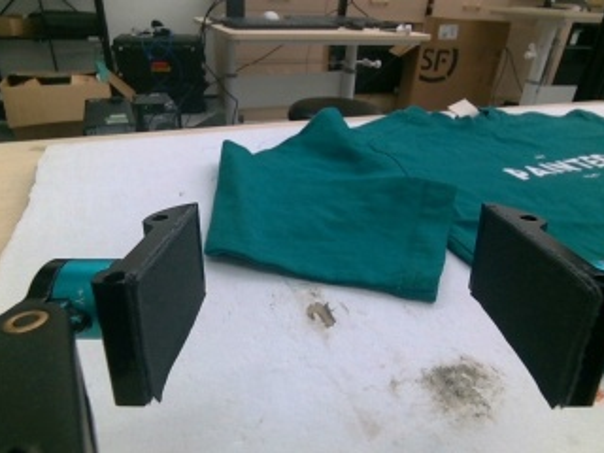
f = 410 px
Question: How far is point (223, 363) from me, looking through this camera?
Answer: That's 0.5 ft.

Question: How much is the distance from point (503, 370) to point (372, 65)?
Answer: Looks like 8.1 ft.

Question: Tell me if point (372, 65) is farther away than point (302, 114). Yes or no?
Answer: Yes.

